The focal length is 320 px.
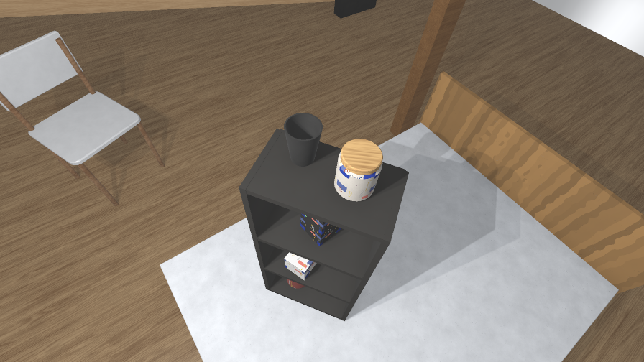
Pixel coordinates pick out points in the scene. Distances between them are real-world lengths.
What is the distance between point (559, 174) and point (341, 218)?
3.577 feet

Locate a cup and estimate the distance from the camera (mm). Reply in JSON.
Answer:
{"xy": [302, 131], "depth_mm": 640}

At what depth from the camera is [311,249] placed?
778 mm

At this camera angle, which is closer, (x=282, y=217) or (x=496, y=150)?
(x=282, y=217)

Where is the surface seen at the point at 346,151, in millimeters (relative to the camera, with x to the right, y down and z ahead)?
(42, -50, 550)

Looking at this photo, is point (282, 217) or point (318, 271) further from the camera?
point (318, 271)

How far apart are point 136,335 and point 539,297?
6.101 ft

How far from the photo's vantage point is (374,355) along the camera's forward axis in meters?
1.05

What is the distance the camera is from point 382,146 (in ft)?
5.22

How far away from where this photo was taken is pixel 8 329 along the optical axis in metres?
1.61

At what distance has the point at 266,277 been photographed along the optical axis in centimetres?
103.2

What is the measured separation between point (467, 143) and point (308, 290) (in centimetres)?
100.8

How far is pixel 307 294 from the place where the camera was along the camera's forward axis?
113.9cm

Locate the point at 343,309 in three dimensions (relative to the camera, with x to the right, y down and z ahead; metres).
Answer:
(0.074, 0.450, 1.118)

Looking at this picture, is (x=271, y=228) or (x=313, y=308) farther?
(x=313, y=308)

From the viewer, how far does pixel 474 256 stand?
4.199 ft

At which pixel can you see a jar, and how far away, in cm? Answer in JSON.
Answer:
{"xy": [358, 169], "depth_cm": 53.0}

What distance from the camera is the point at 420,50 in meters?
1.98

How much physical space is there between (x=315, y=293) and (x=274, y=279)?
0.515ft
